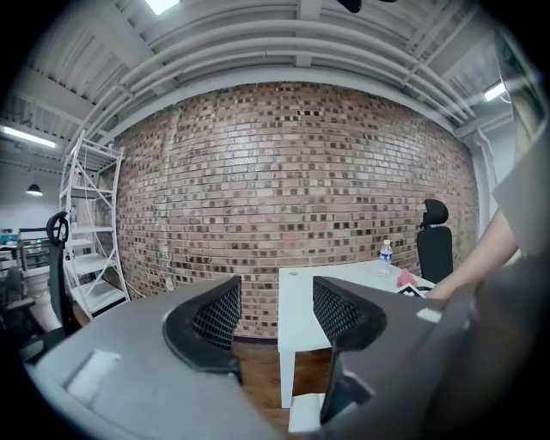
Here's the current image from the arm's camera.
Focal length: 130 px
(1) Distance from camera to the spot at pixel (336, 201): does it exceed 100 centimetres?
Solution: No.
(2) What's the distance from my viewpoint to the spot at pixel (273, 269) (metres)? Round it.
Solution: Estimated at 0.86 metres.
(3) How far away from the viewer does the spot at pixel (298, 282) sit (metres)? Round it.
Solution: 0.65 metres.
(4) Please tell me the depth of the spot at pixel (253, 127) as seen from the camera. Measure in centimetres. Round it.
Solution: 86 centimetres, roughly.
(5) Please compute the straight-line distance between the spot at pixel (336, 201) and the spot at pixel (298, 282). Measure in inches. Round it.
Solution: approx 23 inches
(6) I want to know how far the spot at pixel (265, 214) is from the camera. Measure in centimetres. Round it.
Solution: 86 centimetres.
